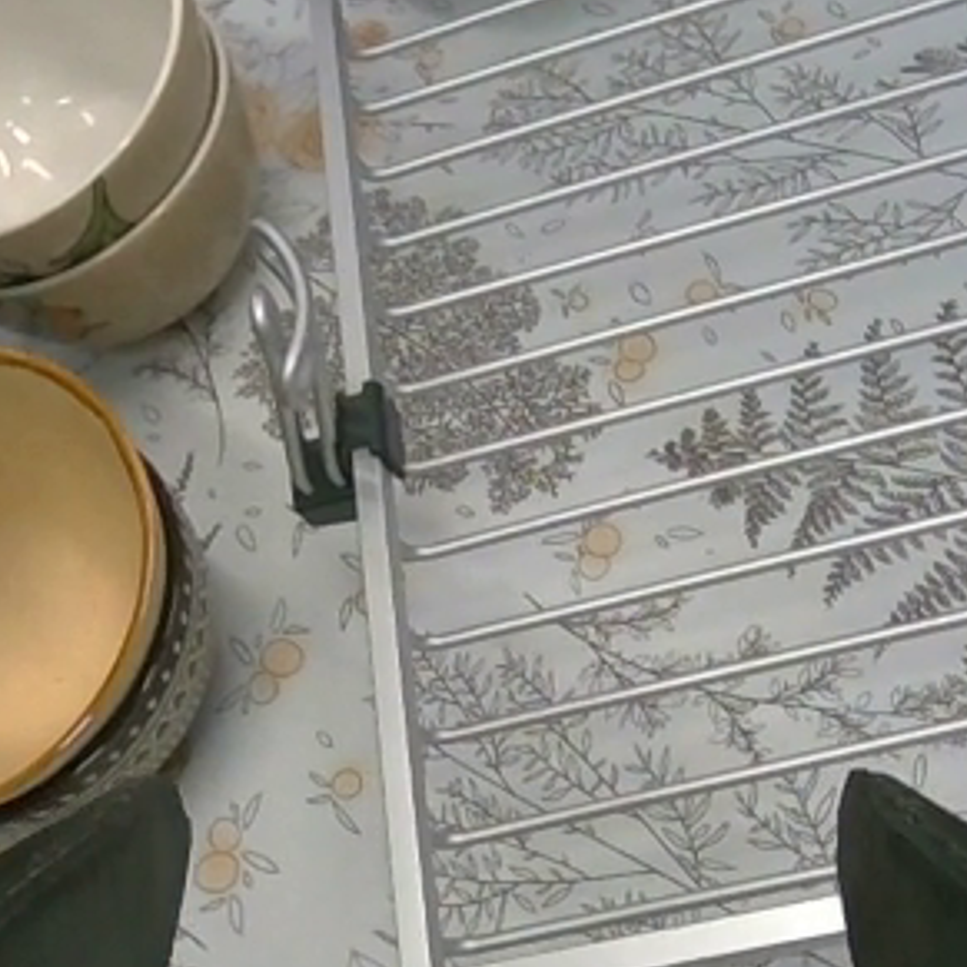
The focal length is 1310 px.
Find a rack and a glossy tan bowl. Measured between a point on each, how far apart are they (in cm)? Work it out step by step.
Rack: at (825, 201), depth: about 37.0 cm
Glossy tan bowl: at (154, 277), depth: about 37.0 cm
Difference in the image plane: about 19.2 cm
Depth difference = 37.0 - 37.0 = 0.0 cm
Distance = sqrt(difference in the image plane^2 + depth difference^2) = sqrt(19.2^2 + 0.0^2) = 19.2 cm
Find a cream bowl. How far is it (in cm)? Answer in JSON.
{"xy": [4, 107], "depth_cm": 40.2}
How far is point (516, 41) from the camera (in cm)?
42.2
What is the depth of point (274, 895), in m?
0.339
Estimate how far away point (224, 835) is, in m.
0.349
